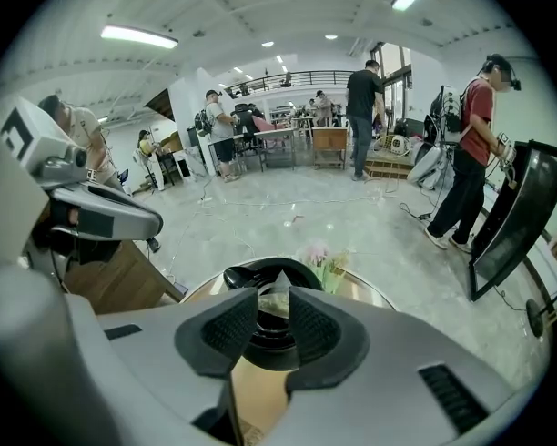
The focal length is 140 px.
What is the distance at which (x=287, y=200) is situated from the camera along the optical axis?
161.5cm

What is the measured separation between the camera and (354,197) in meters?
1.522

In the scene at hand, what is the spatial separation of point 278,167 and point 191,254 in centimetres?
232.1

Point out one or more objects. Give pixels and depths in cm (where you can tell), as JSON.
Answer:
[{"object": "round wooden worktop", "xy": [363, 286], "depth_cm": 29.5}, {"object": "black teapot", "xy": [269, 340]}]

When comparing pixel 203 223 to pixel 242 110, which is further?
pixel 242 110

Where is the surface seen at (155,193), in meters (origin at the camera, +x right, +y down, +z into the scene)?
(-3.343, -0.790, 2.923)

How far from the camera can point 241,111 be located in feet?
7.665

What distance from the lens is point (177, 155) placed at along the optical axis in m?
2.527

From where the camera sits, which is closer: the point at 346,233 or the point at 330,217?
the point at 346,233

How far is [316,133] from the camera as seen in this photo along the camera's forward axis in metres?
2.036

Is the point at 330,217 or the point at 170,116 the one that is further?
the point at 170,116

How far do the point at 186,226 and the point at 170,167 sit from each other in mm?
3004

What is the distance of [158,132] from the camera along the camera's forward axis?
372.4 centimetres

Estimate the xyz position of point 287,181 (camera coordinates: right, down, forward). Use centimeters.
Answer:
(13.6, -64.6, 209.1)

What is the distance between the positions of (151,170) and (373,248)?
15.286 ft

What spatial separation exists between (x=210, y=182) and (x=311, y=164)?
2135mm

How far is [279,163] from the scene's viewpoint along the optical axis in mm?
2797

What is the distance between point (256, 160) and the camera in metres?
2.923
